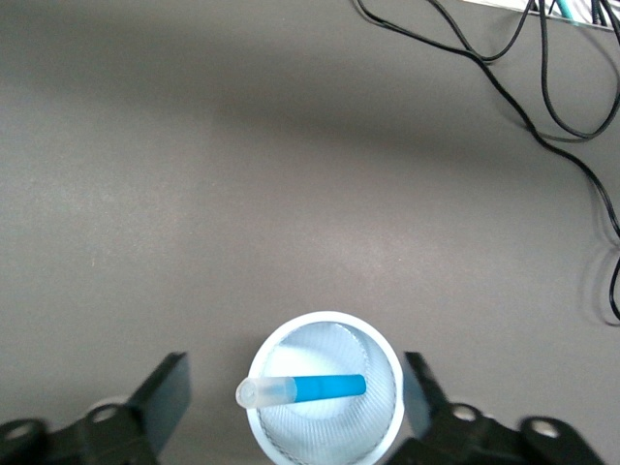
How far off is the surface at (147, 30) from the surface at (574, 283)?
about 0.467 meters

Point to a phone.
I don't see any phone in this image.

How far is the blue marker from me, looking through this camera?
about 0.228 meters

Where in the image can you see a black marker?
I can't answer that: there isn't a black marker in the photo.

